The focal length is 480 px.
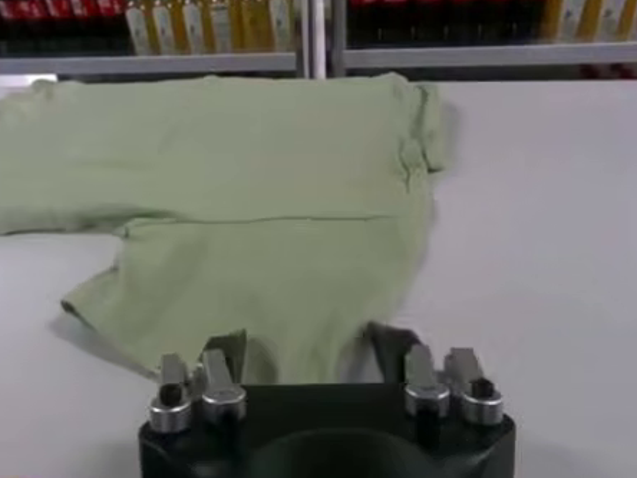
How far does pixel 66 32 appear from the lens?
1.19 meters

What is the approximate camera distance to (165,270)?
31.8cm

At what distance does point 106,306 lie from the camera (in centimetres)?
28.6

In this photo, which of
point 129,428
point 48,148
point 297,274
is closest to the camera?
point 129,428

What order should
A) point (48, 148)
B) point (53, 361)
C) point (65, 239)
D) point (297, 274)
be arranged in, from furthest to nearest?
point (48, 148)
point (65, 239)
point (297, 274)
point (53, 361)

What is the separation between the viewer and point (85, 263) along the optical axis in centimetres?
33.2

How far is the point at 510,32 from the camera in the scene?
1.06 m

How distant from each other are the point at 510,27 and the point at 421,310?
3.241 ft

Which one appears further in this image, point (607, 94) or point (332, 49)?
point (332, 49)

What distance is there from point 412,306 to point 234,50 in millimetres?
1022

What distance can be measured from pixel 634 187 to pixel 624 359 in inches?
7.75

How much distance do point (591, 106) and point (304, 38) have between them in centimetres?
64.8

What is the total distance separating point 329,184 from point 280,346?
18.4 cm

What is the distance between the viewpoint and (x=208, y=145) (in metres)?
0.49

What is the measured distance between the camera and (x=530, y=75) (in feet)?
4.12

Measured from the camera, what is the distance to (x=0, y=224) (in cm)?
37.3

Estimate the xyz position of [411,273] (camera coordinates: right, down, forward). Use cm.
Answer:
(5.9, 2.2, 31.1)

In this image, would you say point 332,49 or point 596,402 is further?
point 332,49

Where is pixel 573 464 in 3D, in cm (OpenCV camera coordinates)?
(10.8, 9.6, 20.5)

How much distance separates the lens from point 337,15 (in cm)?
104.1

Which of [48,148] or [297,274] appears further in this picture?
[48,148]

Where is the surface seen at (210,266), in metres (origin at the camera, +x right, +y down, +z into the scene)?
(-0.075, 0.019, 0.324)

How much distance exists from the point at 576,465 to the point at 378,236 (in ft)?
0.60
